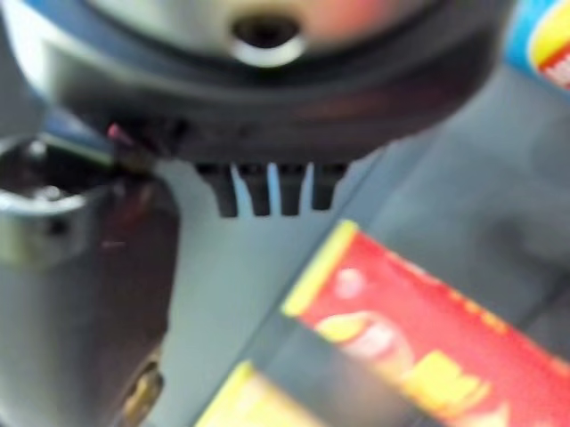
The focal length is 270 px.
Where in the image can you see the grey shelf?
(444, 196)

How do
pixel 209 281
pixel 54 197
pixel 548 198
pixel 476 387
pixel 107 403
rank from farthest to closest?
pixel 209 281 → pixel 548 198 → pixel 476 387 → pixel 107 403 → pixel 54 197

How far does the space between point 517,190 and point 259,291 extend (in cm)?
30.5

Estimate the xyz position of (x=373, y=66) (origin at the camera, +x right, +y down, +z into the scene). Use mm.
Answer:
(17, -30, 51)

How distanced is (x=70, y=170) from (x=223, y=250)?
1.031 ft

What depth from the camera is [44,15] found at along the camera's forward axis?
0.132ft

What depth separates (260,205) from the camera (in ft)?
0.39

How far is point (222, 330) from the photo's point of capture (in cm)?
38.7

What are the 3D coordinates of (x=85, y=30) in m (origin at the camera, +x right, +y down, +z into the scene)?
(-0.032, -0.031, 0.043)

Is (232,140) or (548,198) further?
(548,198)

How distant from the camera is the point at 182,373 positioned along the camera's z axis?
41.8cm

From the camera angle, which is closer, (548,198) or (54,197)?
(54,197)

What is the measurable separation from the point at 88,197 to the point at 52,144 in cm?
1.8

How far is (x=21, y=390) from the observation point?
8.3cm

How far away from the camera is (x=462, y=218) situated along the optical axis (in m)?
0.28

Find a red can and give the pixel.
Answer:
(418,337)

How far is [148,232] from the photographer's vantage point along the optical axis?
77 millimetres

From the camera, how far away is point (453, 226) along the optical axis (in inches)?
11.00

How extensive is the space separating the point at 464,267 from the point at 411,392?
16.7 centimetres
